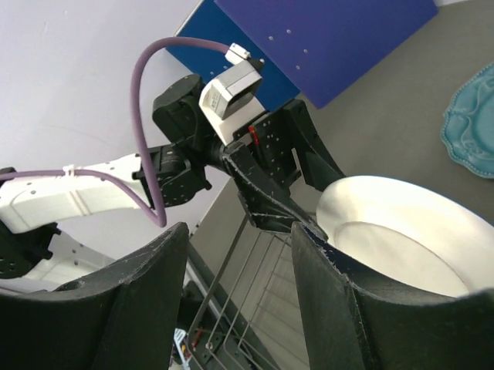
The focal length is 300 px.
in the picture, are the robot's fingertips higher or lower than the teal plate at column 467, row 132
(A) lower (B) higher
(A) lower
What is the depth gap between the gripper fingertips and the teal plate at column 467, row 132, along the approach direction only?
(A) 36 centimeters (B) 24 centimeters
(B) 24 centimeters
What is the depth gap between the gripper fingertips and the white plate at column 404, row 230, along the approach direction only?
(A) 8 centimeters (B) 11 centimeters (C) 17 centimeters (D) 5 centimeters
(D) 5 centimeters
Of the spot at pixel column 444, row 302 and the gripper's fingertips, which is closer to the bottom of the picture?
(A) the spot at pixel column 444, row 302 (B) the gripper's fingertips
(A) the spot at pixel column 444, row 302
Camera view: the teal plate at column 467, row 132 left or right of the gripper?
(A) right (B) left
(A) right
